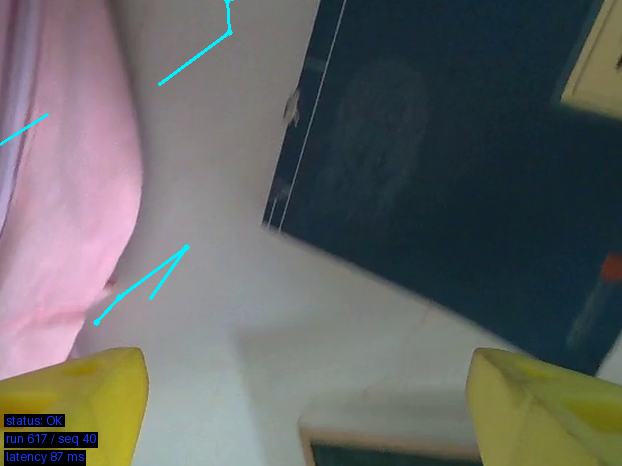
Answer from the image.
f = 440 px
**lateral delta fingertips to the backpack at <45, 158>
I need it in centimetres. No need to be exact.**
left: 10

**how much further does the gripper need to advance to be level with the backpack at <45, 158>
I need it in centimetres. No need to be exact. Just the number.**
9

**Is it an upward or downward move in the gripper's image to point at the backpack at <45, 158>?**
up

